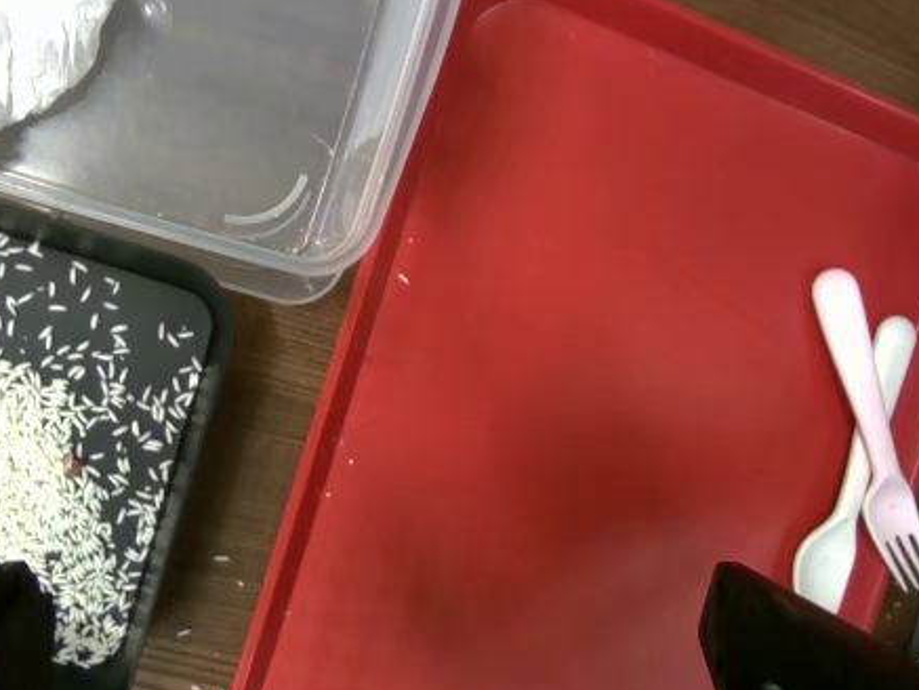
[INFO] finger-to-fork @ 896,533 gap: 352 millimetres
